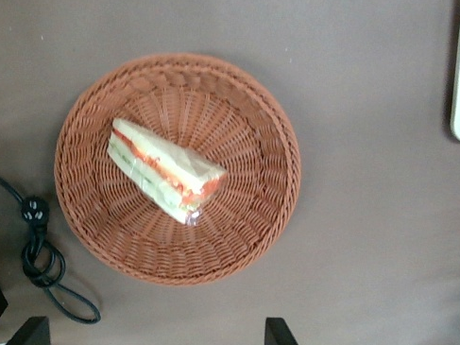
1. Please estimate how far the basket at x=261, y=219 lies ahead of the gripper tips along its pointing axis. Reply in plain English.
The gripper's remaining advance to be level with the basket is 0.32 meters.
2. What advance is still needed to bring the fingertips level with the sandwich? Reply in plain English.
Along where the gripper points, the separation between its tips and the sandwich is 0.23 meters.
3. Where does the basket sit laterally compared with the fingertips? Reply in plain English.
The left-right offset of the basket with respect to the end effector is 0.11 meters to the right.
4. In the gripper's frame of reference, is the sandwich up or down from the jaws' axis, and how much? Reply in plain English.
Viewed through the wrist-mounted camera, the sandwich is displaced vertically from the gripper's boresight by 0.05 meters up.
